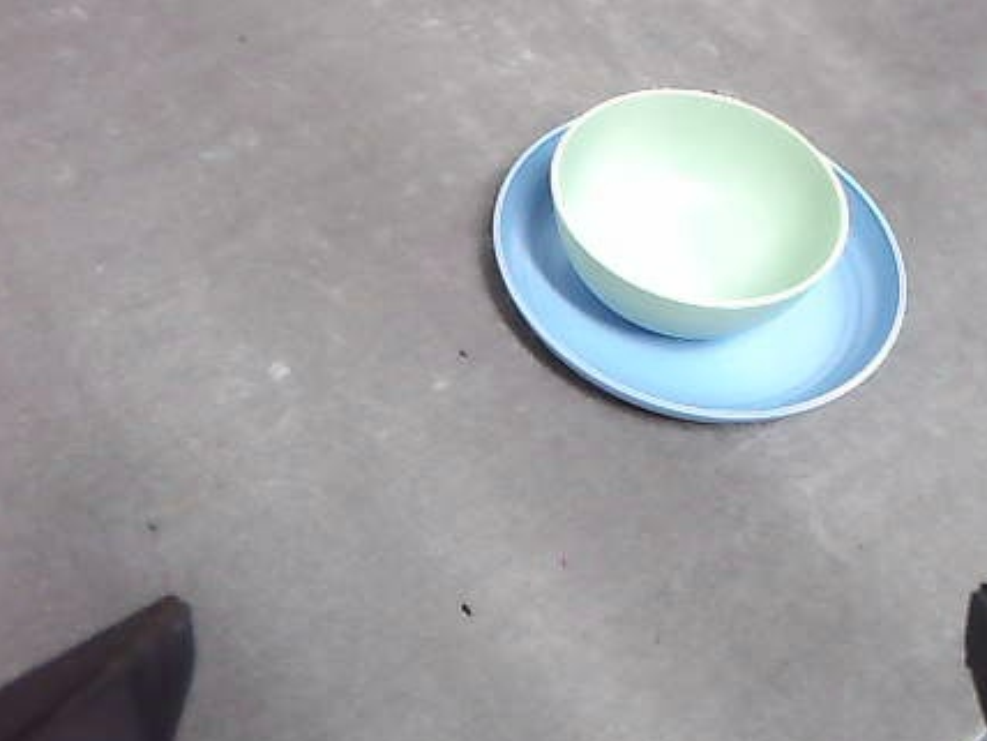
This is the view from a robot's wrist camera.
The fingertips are 26.5 cm off the table.
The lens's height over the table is 38.0 cm.
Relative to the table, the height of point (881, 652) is 0.0 cm.
